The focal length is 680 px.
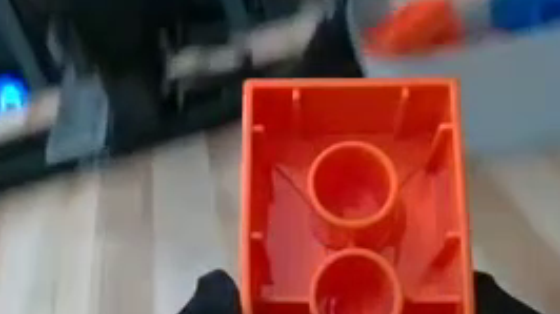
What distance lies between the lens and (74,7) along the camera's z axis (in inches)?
19.08

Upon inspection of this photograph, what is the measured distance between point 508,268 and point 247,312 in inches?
11.76

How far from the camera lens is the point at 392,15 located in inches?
19.13

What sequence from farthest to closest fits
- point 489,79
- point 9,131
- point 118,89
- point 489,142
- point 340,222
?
1. point 9,131
2. point 118,89
3. point 489,142
4. point 489,79
5. point 340,222

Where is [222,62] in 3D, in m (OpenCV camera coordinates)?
(-0.054, -0.087, 0.640)

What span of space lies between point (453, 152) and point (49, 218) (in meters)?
0.462

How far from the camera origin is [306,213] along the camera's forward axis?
4.04 inches

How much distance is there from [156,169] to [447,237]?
1.507 feet

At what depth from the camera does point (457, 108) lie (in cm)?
10.2

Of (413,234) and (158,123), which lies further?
(158,123)

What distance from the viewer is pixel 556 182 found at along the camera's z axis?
41.1 cm

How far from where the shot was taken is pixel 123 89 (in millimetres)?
547

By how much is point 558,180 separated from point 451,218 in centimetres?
34.7

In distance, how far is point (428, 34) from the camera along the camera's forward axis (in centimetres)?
47.0

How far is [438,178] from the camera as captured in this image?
102 mm

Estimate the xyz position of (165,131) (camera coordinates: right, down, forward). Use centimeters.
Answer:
(-9.4, -2.0, 56.3)

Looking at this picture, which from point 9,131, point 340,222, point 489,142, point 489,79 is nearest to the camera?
point 340,222

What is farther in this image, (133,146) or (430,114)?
(133,146)

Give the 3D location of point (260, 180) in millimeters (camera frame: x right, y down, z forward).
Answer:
(-3, 4, 103)

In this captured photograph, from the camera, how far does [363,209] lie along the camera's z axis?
102 mm

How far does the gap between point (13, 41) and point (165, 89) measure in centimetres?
163.9

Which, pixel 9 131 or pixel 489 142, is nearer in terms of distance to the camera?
pixel 489 142

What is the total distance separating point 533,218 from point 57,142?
0.385 meters
